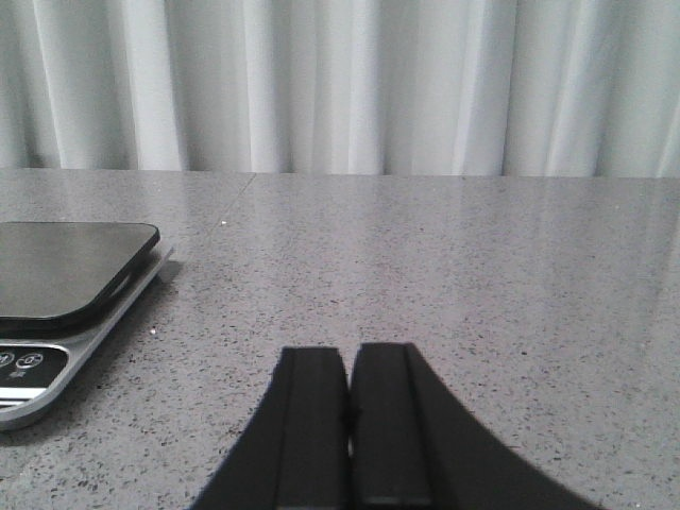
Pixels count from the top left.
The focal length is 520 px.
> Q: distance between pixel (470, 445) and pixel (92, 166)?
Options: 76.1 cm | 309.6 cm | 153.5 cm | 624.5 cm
76.1 cm
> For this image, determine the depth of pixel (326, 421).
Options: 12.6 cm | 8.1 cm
8.1 cm
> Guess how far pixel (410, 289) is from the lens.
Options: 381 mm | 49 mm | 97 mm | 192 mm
381 mm
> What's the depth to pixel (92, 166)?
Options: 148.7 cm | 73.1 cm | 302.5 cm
73.1 cm
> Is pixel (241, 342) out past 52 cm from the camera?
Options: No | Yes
No
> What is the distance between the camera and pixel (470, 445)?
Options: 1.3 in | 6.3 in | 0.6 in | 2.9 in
2.9 in
